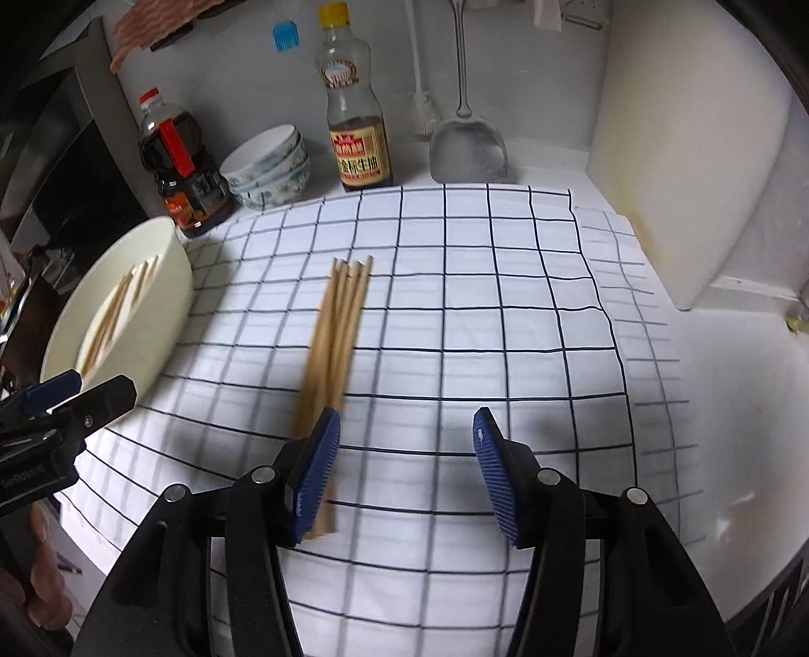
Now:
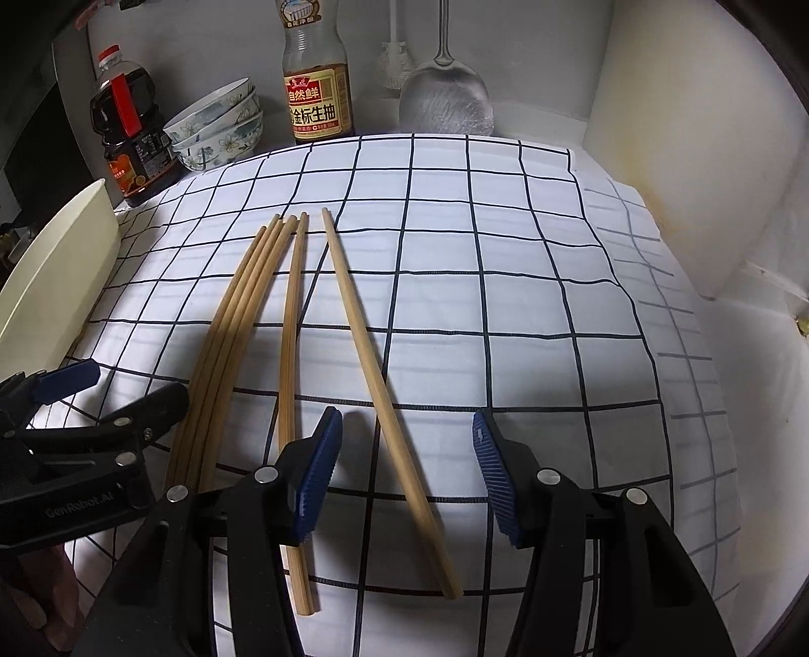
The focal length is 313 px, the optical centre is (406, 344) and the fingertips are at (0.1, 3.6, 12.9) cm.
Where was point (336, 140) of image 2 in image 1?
[382, 190]
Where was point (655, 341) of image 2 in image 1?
[628, 350]
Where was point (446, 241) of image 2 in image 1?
[474, 282]
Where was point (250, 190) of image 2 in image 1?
[314, 234]
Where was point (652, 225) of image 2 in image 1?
[638, 251]
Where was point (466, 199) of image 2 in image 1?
[489, 244]
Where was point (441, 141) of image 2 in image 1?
[467, 191]
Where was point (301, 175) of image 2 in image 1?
[357, 222]
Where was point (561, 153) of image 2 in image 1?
[563, 195]
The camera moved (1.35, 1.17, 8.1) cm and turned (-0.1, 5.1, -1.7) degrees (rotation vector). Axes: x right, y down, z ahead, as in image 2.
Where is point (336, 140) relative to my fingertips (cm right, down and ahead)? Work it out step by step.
In image 1: (382, 190)
Lens distortion: too large to triangulate
Depth: about 23.7 cm
Right of the camera: about -6.4 cm
Down from the camera: about -18.8 cm
Offset = (right, down, depth) - fingertips = (-6.4, -18.8, 23.7) - (0.1, 3.6, 12.9) = (-6.5, -22.4, 10.8) cm
Between the fingers? no
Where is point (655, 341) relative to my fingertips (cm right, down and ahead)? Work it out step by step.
In image 1: (628, 350)
Lens distortion: too large to triangulate
Depth: about 14.1 cm
Right of the camera: about 14.8 cm
Down from the camera: about -0.2 cm
Offset = (right, down, depth) - fingertips = (14.8, -0.2, 14.1) - (0.1, 3.6, 12.9) = (14.7, -3.8, 1.2) cm
Between the fingers? no
